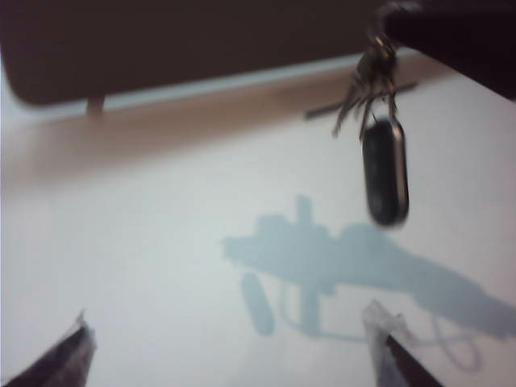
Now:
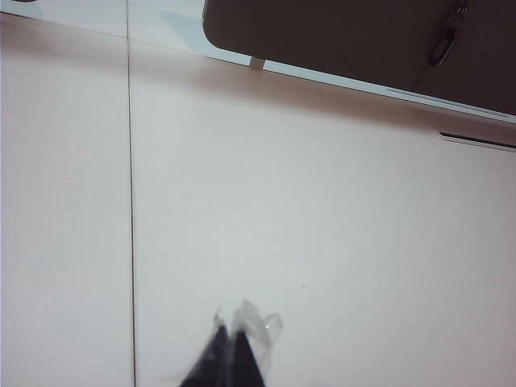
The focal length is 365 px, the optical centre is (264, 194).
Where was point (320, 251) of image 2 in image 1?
[212, 359]
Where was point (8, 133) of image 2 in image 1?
out of view
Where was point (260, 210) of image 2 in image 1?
[143, 339]
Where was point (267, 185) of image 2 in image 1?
[143, 296]
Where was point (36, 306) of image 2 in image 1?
out of view
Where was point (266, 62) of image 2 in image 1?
[105, 101]
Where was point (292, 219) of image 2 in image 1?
[177, 331]
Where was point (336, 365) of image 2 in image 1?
out of view
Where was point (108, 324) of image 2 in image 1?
out of view
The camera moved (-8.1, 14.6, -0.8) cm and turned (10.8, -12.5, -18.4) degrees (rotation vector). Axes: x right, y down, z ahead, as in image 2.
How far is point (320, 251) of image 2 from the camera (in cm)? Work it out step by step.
Same point in image 1: (212, 359)
Lens distortion: small
With the camera's turn undone = (212, 359) rotated by (-10.8, 12.5, 18.4) degrees = (225, 429)
Disparity in y = 429 - 251 = 178 px
Pixels from centre = 429 - 194 = 235 px
Depth = (focal length * move down - pixels from centre * move ahead) / disparity = (365 * 14.6 - 235 * (-0.8)) / 178 = (5329 - (-188)) / 178 = 5517 / 178 = 31.0 cm
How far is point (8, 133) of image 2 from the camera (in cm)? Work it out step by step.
Same point in image 1: out of view, so can't triangulate
Estimated depth ≈ 30.6 cm
